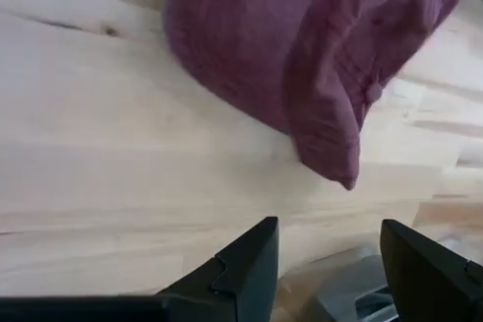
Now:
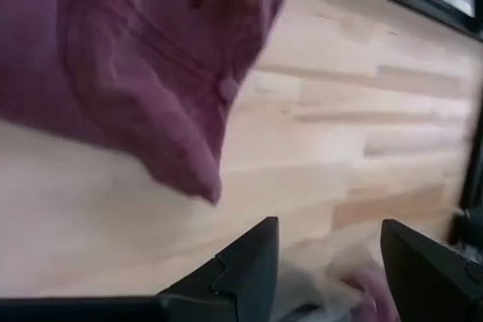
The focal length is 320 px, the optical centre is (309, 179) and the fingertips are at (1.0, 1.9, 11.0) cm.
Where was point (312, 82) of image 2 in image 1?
[433, 92]
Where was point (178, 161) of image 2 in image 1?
[338, 152]
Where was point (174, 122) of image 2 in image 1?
[350, 122]
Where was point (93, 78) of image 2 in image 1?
[309, 80]
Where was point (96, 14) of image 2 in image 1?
[329, 33]
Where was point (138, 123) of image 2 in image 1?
[322, 118]
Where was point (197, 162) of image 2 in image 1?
[352, 156]
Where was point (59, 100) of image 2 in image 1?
[270, 91]
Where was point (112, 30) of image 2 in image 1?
[333, 44]
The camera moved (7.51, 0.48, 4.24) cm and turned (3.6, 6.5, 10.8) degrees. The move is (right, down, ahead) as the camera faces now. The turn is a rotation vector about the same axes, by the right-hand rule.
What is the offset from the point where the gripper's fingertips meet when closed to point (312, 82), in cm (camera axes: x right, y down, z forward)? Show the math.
Match in image 1: (433, 92)
Lens distortion: small
Without the rotation = (433, 92) rotated by (-3.6, -6.5, -10.8) degrees = (376, 98)
Shift in x = 376 - 312 = 64 px
Pixels from centre = 376 - 309 = 67 px
Depth = (focal length × move right - pixels from centre × move ahead) / shift = (320 × 7.51 - 67 × 4.24) / 64 = (2403.2 - 284.08) / 64 = 2119.12 / 64 = 33.1 cm
Right of the camera = (x - centre x) × depth / focal length = (312 - 309) × 33.1 / 320 = 0.3 cm
Down from the camera = (y - centre y) × depth / focal length = (82 - 179) × 33.1 / 320 = -10.0 cm
Offset = (right, down, depth) - fingertips = (0.3, -10.0, 33.1) - (1.0, 1.9, 11.0) = (-0.7, -11.9, 22.1) cm
Between the fingers? no
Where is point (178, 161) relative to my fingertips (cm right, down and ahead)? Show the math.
Match in image 1: (338, 152)
Lens distortion: small
Without the rotation = (338, 152) rotated by (-3.6, -6.5, -10.8) degrees = (298, 171)
Shift in x = 298 - 178 = 120 px
Pixels from centre = 298 - 309 = -11 px
Depth = (focal length × move right - pixels from centre × move ahead) / shift = (320 × 7.51 - (-11) × 4.24) / 120 = (2403.2 - (-46.64)) / 120 = 2449.84 / 120 = 20.4 cm
Right of the camera = (x - centre x) × depth / focal length = (178 - 309) × 20.4 / 320 = -8.4 cm
Down from the camera = (y - centre y) × depth / focal length = (161 - 179) × 20.4 / 320 = -1.1 cm
Offset = (right, down, depth) - fingertips = (-8.4, -1.1, 20.4) - (1.0, 1.9, 11.0) = (-9.4, -3.0, 9.4) cm
Between the fingers? no
